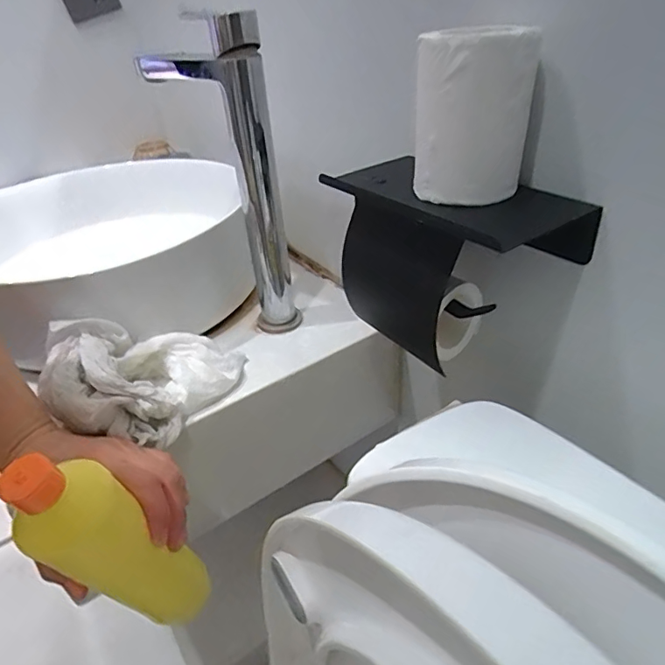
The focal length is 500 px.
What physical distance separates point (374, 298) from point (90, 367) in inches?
9.48

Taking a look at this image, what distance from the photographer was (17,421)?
1.195ft

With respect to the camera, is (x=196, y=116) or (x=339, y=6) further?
(x=196, y=116)

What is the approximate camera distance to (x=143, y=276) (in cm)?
54.5

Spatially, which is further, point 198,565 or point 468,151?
point 198,565

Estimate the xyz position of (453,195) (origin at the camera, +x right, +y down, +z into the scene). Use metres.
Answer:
(0.079, -0.089, 0.324)

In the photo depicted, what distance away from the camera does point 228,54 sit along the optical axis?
40.1 cm

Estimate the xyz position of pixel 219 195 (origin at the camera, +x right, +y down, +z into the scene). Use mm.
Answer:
(-152, -184, 666)

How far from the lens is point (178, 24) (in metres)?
0.725

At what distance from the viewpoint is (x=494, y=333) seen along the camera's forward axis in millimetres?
477

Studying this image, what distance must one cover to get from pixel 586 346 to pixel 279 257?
0.981 feet

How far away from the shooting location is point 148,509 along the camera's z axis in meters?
0.332

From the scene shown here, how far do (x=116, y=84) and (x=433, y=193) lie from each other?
737 mm

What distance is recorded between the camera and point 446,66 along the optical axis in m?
0.291

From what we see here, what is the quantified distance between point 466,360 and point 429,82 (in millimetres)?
294

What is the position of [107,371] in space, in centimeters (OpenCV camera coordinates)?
(-18.4, 3.2, 40.4)

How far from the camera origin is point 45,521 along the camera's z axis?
0.275 m

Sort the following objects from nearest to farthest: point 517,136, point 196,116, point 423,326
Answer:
point 517,136 < point 423,326 < point 196,116

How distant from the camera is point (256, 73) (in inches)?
16.15

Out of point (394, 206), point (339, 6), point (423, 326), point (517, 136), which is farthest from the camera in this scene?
point (339, 6)

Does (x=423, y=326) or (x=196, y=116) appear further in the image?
(x=196, y=116)

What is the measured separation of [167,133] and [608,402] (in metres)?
0.803
